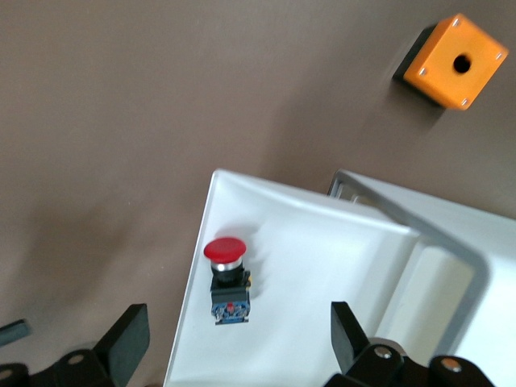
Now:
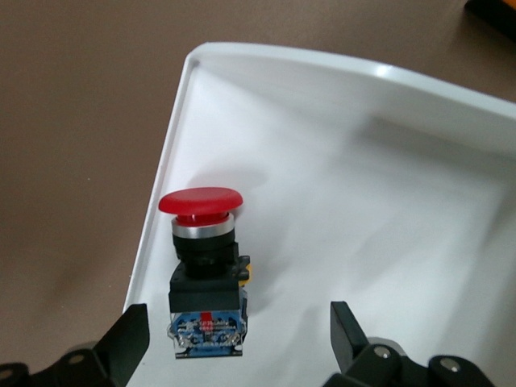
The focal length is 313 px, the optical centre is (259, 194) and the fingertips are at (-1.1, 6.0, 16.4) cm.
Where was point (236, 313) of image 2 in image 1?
[245, 302]
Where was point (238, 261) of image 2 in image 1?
[244, 275]
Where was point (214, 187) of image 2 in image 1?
[230, 238]
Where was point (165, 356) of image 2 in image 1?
[210, 324]
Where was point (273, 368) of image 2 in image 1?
[265, 326]
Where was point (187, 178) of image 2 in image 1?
[214, 231]
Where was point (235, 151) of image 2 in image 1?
[240, 216]
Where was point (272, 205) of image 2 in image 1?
[261, 243]
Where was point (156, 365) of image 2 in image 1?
[204, 328]
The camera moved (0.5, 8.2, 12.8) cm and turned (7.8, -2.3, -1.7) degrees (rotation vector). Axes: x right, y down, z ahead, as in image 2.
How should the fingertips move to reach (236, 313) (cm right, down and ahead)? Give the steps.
Match in image 1: (245, 302)
Lens distortion: small
Without the rotation = (245, 302) rotated by (-7.8, 2.3, 1.7) degrees = (253, 352)
Parallax in y = 352 - 313 = 39 px
Pixels from centre = 352 - 194 = 158 px
Depth = (focal length * move down - pixels from centre * move ahead) / parallax = (313 * 8.2 - 158 * 12.8) / 39 = (2566.6 - 2022.4) / 39 = 544.2 / 39 = 14.0 cm
Right of the camera = (x - centre x) * depth / focal length = (236 - 259) * 14.0 / 313 = -1.0 cm
Down from the camera = (y - centre y) * depth / focal length = (313 - 194) * 14.0 / 313 = 5.3 cm
Offset = (right, down, depth) - fingertips = (-1.0, 5.3, 14.0) - (-1.1, 6.0, 16.4) = (0.1, -0.7, -2.4) cm
Between the fingers? yes
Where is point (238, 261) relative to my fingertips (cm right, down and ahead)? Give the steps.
Match in image 1: (244, 275)
Lens distortion: small
Without the rotation = (244, 275) rotated by (-7.8, 2.3, 1.7) degrees = (253, 322)
Parallax in y = 322 - 261 = 61 px
Pixels from centre = 322 - 194 = 128 px
Depth = (focal length * move down - pixels from centre * move ahead) / parallax = (313 * 8.2 - 128 * 12.8) / 61 = (2566.6 - 1638.4) / 61 = 928.2 / 61 = 15.2 cm
Right of the camera = (x - centre x) * depth / focal length = (238 - 259) * 15.2 / 313 = -1.0 cm
Down from the camera = (y - centre y) * depth / focal length = (261 - 194) * 15.2 / 313 = 3.3 cm
Offset = (right, down, depth) - fingertips = (-1.0, 3.3, 15.2) - (-1.1, 6.0, 16.4) = (0.1, -2.7, -1.2) cm
Between the fingers? no
